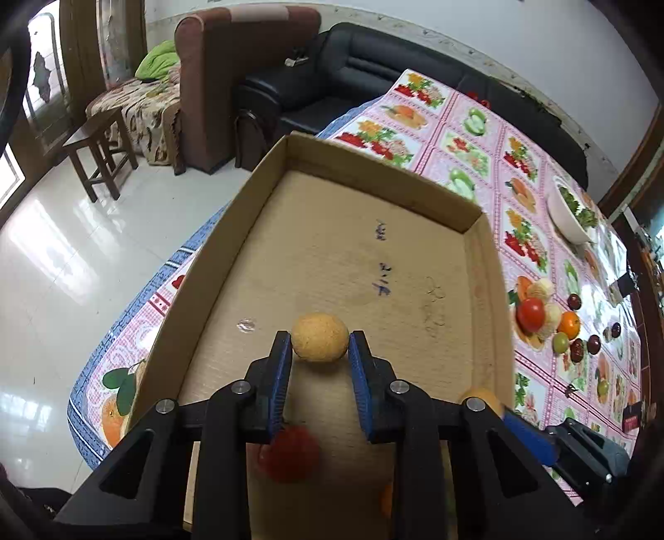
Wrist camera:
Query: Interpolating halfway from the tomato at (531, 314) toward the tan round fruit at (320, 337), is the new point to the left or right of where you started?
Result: Left
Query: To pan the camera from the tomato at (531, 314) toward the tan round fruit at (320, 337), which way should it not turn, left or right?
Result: Right
